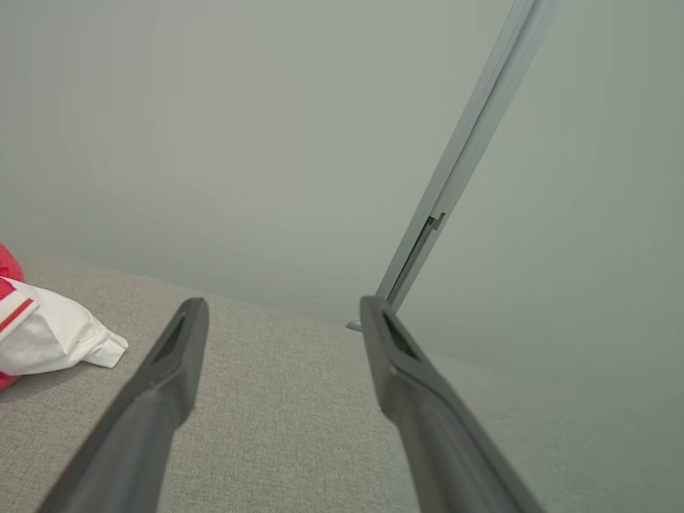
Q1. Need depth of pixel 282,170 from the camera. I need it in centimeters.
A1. 66.8 cm.

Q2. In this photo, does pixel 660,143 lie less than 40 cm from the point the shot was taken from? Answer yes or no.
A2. No.

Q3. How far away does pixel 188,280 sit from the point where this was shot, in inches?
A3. 28.1 in.

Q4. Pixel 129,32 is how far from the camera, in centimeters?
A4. 54.8 cm.

